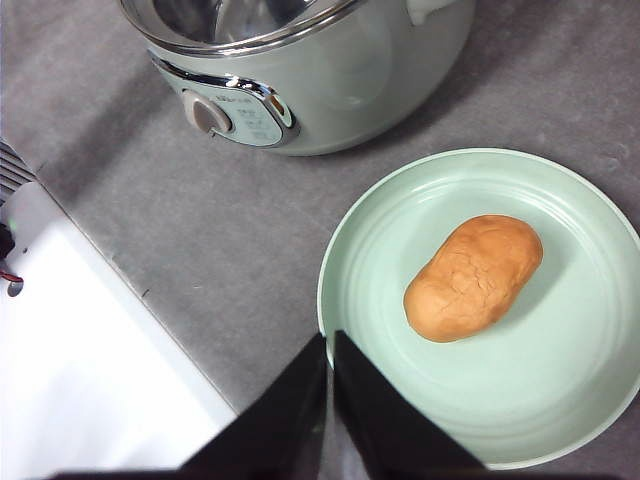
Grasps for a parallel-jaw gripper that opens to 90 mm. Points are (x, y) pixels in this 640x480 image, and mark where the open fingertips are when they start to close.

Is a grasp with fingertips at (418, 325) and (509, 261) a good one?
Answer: No

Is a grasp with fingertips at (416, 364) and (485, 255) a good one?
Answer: No

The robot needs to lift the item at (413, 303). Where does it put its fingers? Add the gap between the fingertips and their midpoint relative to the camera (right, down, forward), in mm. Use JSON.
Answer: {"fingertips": [[427, 248], [525, 325]], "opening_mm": 74, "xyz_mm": [90, 28, 281]}

